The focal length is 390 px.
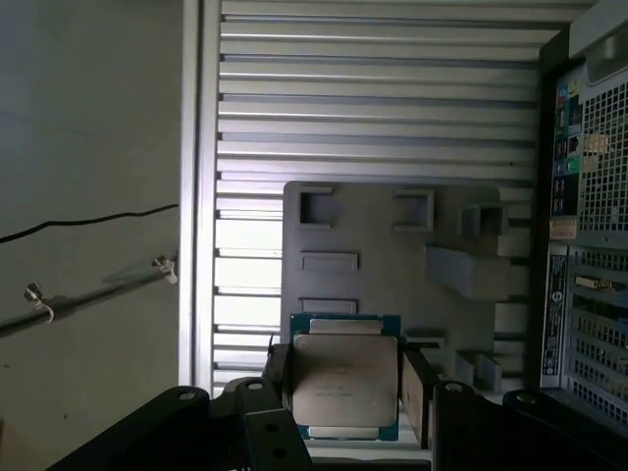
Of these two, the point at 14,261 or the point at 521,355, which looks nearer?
the point at 521,355

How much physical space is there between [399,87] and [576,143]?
6.63 inches

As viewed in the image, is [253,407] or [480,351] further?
[480,351]

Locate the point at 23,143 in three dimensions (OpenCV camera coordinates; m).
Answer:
(-0.949, -0.314, 1.247)

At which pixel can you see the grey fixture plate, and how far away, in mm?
(392, 255), 390 mm

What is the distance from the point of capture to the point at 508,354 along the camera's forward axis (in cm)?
39.8

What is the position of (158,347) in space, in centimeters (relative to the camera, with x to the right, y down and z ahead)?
(-50.7, 34.8, 124.9)

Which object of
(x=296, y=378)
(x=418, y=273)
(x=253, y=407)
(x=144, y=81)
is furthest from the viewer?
(x=144, y=81)

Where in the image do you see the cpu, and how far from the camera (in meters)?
(343,384), 0.157 meters

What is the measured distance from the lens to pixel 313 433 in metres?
0.159

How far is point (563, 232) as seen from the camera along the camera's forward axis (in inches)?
13.87

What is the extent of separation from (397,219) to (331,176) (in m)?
0.080

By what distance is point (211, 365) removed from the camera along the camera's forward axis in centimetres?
40.5

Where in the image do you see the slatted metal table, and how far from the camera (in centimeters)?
(373, 109), 39.2 centimeters

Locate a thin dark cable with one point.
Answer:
(89,222)

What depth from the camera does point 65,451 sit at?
1.288m

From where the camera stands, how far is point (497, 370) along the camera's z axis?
1.170 feet

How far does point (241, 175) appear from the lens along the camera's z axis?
15.63 inches

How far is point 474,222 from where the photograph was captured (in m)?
0.356

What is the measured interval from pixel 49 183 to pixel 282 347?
1.406 metres

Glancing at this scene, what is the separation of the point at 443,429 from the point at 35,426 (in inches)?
64.34
